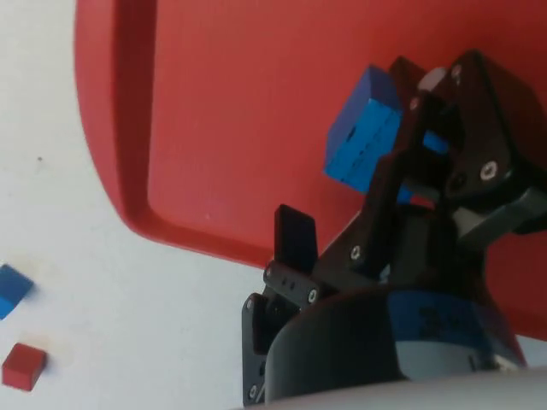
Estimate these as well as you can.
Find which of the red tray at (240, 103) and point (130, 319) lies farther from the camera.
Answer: Point (130, 319).
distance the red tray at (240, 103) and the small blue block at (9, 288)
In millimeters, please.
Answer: ~257 mm.
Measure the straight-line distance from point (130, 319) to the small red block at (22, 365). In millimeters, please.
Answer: ~119 mm.
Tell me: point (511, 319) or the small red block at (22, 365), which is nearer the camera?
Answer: Point (511, 319).
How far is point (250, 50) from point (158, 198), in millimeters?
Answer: ~129 mm.
